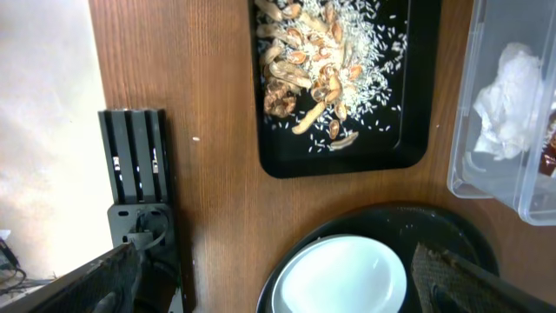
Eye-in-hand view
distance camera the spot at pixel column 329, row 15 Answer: 29.3 cm
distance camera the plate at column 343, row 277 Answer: 39.1 cm
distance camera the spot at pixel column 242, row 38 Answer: 29.4 cm
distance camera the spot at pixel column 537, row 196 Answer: 30.2 cm
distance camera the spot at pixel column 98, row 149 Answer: 31.2 cm
